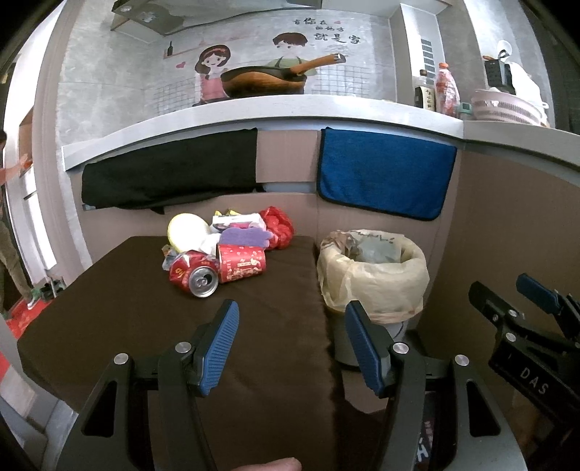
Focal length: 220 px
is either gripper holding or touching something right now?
no, both grippers look empty and aren't touching anything.
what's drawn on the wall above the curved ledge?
two cartoon people and some dark writing
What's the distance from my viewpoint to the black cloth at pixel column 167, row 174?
about 49.5 centimetres
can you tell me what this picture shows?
black robot arms with blue-tipped grippers face a brown-covered table with a pile of cans and colorful crumpled items, next to a lined trash bin and below a ledge with a pan on it.
